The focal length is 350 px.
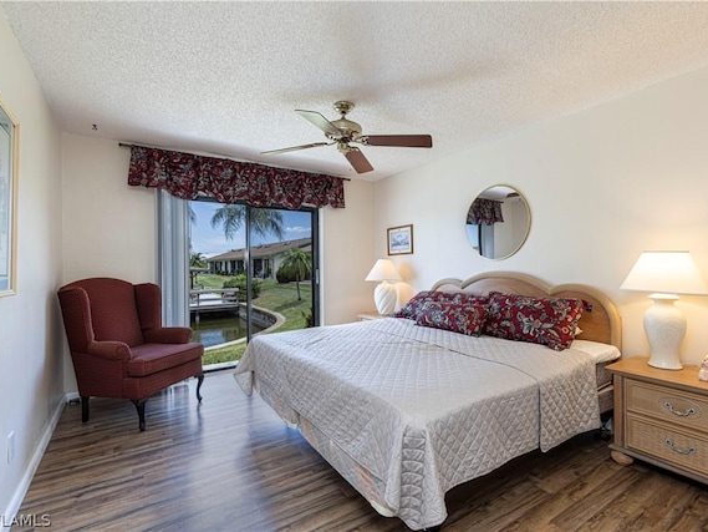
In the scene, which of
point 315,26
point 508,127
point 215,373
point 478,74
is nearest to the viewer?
point 315,26

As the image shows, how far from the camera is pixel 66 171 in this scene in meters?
3.27

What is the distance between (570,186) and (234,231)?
11.7 feet

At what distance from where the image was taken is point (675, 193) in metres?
2.30

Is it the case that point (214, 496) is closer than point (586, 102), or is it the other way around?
point (214, 496)

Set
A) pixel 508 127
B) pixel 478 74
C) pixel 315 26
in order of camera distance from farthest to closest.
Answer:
1. pixel 508 127
2. pixel 478 74
3. pixel 315 26

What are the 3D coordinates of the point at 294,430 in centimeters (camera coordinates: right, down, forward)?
(-45, 126, 269)

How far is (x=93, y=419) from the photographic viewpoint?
2870 mm

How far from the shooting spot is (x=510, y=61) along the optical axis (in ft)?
6.88

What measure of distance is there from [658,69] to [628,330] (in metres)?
1.76

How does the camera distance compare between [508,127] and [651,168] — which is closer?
[651,168]

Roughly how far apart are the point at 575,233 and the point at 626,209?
38 cm

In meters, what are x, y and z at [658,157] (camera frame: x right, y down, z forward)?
(2.11, -0.75, 2.37)

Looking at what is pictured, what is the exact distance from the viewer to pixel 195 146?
3580 mm

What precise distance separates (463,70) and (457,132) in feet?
3.57

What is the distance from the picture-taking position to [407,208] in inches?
180

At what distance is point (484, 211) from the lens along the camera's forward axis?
3.58 meters

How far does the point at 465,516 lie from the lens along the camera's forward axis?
1.72 m

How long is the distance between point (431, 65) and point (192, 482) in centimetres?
284

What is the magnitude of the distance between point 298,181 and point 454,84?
2.46m

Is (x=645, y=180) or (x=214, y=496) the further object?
(x=645, y=180)

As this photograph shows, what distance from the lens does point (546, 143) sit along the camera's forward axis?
3.02 meters

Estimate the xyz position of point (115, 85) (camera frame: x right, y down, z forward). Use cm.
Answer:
(-160, -121, 238)
